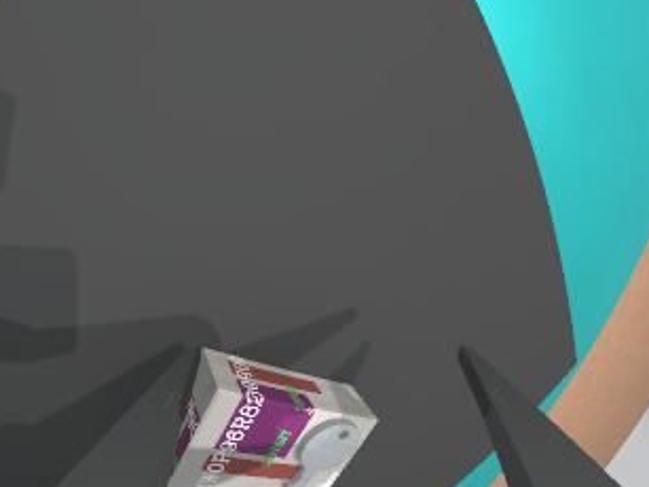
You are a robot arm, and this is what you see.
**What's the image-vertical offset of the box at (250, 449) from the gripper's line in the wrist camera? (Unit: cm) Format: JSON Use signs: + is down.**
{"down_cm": 3.1}

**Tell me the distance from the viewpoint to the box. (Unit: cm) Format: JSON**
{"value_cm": 11.9}

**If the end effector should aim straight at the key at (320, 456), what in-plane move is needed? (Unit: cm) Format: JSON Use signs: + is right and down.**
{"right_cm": -0.2, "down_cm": 3.9}

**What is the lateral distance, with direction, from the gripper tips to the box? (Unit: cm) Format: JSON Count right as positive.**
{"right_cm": -2.3}

